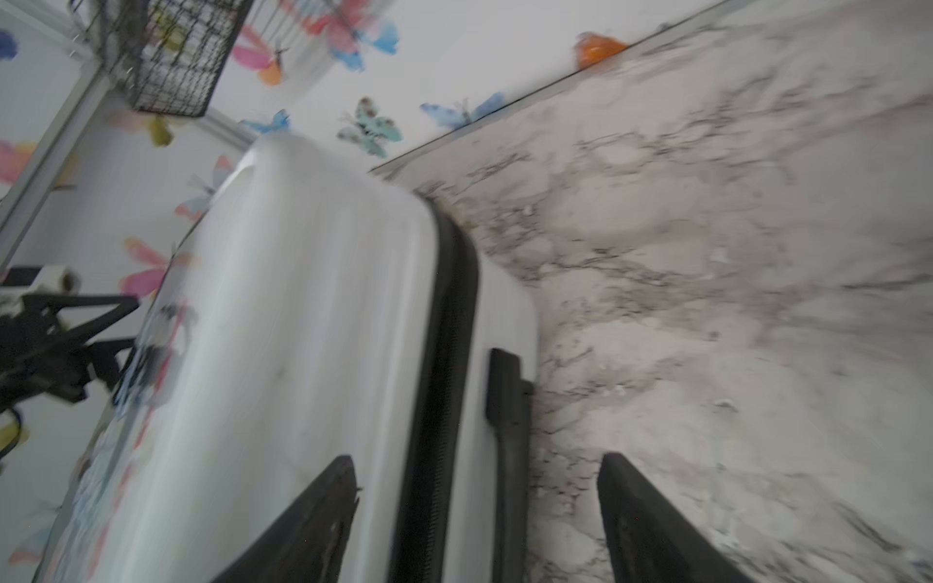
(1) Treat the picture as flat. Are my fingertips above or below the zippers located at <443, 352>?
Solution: below
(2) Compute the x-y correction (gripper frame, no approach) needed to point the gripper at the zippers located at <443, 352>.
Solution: 1.6 centimeters to the left; 2.9 centimeters down
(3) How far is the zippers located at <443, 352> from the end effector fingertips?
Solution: 9.9 centimeters
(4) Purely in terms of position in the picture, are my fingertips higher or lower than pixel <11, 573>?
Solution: higher
